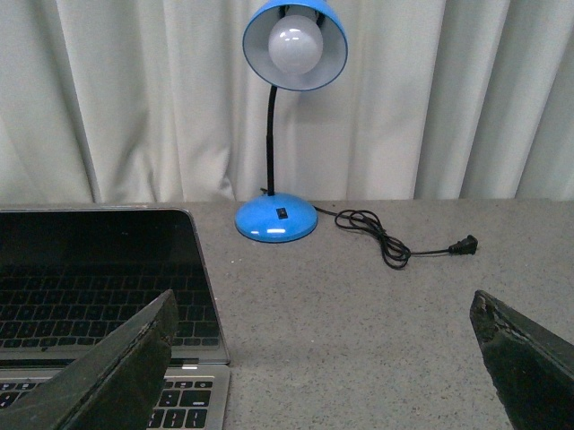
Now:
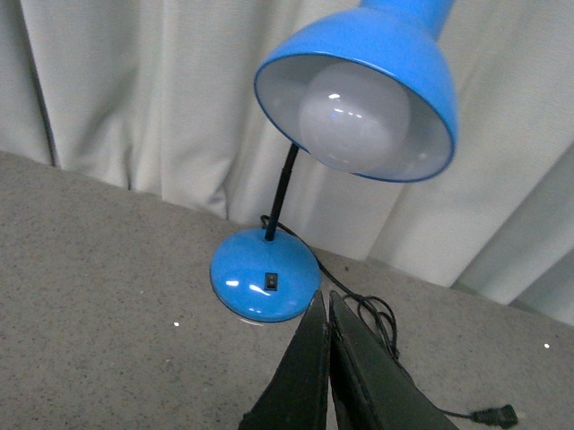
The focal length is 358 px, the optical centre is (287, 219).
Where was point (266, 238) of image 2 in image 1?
[269, 195]
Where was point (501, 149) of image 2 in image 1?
[398, 79]
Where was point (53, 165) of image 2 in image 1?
[94, 202]
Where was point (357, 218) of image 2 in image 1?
[328, 163]
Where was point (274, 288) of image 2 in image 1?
[286, 216]
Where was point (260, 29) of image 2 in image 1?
[228, 51]
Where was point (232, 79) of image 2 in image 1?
[218, 87]
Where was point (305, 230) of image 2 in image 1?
[295, 187]
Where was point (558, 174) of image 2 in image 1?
[441, 87]
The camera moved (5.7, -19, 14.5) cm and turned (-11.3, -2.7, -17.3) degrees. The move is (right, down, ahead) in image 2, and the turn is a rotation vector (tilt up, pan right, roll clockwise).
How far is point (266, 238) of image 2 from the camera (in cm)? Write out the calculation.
Match in image 1: (269, 195)
Lens distortion: small
Corrected for the turn = (269, 195) rotated by (11.3, 2.7, 17.3) degrees = (304, 121)
Disparity in y = 121 - 238 = -117 px
Pixels from centre = 121 - 219 = -98 px
Depth = (focal length * move down - pixels from centre * move ahead) / disparity = (358 * (-19) - (-98) * 14.5) / (-117) = (-6802 - (-1421)) / (-117) = -5381 / (-117) = 46.0 cm
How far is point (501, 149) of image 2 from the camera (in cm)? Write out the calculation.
Match in image 1: (398, 79)
Lens distortion: small
Corrected for the turn = (398, 79) rotated by (11.3, 2.7, 17.3) degrees = (481, 36)
Disparity in y = 36 - 149 = -113 px
Pixels from centre = 36 - 219 = -183 px
Depth = (focal length * move down - pixels from centre * move ahead) / disparity = (358 * (-19) - (-183) * 14.5) / (-113) = (-6802 - (-2653.5)) / (-113) = -4148.5 / (-113) = 36.7 cm
